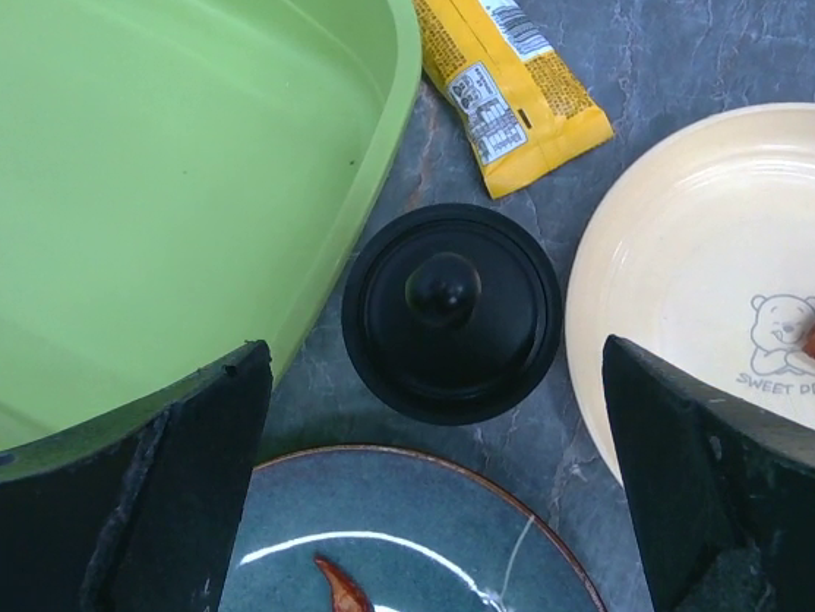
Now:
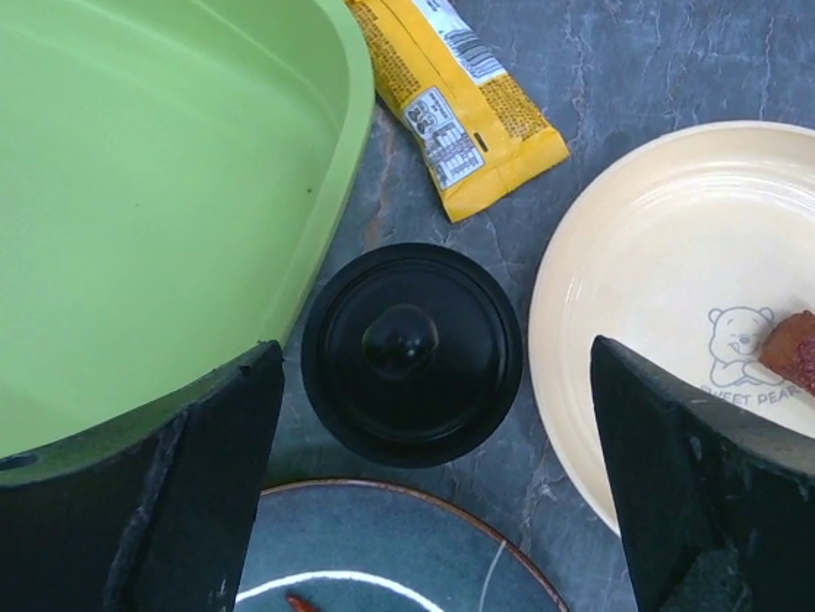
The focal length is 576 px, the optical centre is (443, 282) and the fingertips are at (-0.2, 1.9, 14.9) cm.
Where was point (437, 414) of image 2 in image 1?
[474, 372]
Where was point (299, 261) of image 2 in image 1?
[337, 232]
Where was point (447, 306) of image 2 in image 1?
[489, 267]
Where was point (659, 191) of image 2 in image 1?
[705, 172]
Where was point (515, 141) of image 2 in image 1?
[559, 119]
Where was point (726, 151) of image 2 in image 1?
[777, 134]
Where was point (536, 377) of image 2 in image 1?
[571, 356]
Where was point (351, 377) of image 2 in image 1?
[390, 332]
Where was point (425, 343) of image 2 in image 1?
[467, 292]
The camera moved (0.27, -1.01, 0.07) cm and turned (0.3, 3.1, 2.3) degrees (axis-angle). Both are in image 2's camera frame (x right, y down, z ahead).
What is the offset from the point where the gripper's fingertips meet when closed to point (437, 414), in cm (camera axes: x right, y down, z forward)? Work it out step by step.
In image 1: (474, 372)
Lens distortion: small
Corrected for the turn = (474, 372) rotated by (-0.3, -3.1, -2.3) degrees = (446, 374)
Disparity in y = 374 - 414 = -40 px
Pixels from centre = 374 - 282 = 92 px
Depth = (focal length * move down - pixels from centre * move ahead) / disparity = (576 * (-1.01) - 92 * 0.07) / (-40) = (-581.76 - 6.44) / (-40) = -588.2 / (-40) = 14.7 cm
Right of the camera = (x - centre x) * depth / focal length = (437 - 443) * 14.7 / 576 = -0.2 cm
Down from the camera = (y - centre y) * depth / focal length = (414 - 282) * 14.7 / 576 = 3.4 cm
Offset = (right, down, depth) - fingertips = (-0.2, 3.4, 14.7) - (-0.2, 1.9, 14.9) = (0.0, 1.5, -0.2) cm
Between the fingers? yes
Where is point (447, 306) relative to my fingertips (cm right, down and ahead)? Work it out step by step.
In image 1: (489, 267)
Lens distortion: small
Corrected for the turn = (489, 267) rotated by (-0.3, -3.1, -2.3) degrees = (457, 269)
Disparity in y = 269 - 306 = -37 px
Pixels from centre = 269 - 282 = -13 px
Depth = (focal length * move down - pixels from centre * move ahead) / disparity = (576 * (-1.01) - (-13) * 0.07) / (-37) = (-581.76 - (-0.91)) / (-37) = -580.85 / (-37) = 15.7 cm
Right of the camera = (x - centre x) * depth / focal length = (447 - 443) * 15.7 / 576 = 0.1 cm
Down from the camera = (y - centre y) * depth / focal length = (306 - 282) * 15.7 / 576 = 0.7 cm
Offset = (right, down, depth) - fingertips = (0.1, 0.7, 15.7) - (-0.2, 1.9, 14.9) = (0.3, -1.2, 0.8) cm
Between the fingers? maybe
